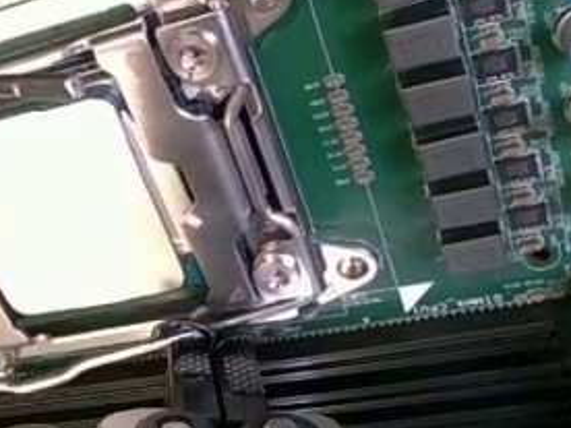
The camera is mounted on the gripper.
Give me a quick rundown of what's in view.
It's a close view of a green circuit board, with a shiny metal plate held in a metal frame on the left. Grey blocks and small components run down the upper right, and a white triangle is printed on the board below them. Long black slots cross the bottom, with parts of something rounded and grey at the lower edge.
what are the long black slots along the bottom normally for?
Holding memory modules (RAM)
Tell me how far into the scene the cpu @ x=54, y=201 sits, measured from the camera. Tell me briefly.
In camera coordinates, the cpu @ x=54, y=201 has a depth of 14.3 cm.
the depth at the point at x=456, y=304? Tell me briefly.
Along the camera's viewing axis, the point at x=456, y=304 is 16.2 cm out.
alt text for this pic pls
Close-up of a green circuit board with a metal-framed socket on the left and a row of grey blocks at the upper right.
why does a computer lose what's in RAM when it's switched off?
Ordinary RAM is volatile, so it needs constant power to keep its data.
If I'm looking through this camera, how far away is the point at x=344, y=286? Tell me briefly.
The depth of the point at x=344, y=286 is 15.9 cm.
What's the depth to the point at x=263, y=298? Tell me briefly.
The point at x=263, y=298 appears at a camera distance of 15.7 cm.
